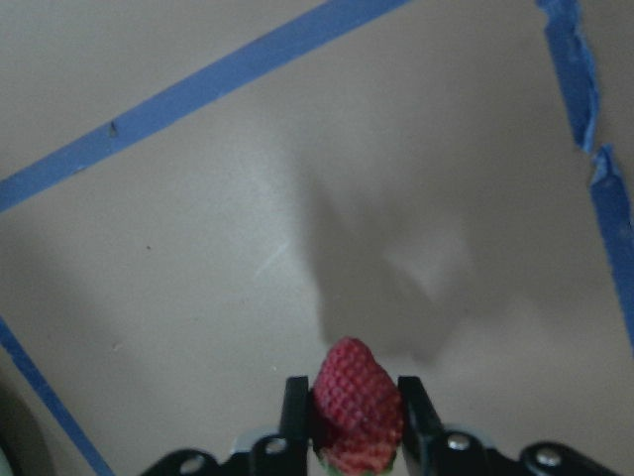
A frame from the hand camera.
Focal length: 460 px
### Depth reading at point [268, 285] (centimeters)?
Roughly 16.8 cm.

### What is the Euclidean distance between point [13, 42] and point [589, 371] (centimeters)?
About 22.4 cm, straight-line.

### please estimate depth for point [614, 380]
Answer in centimeters.
It's roughly 15.7 cm from the lens.

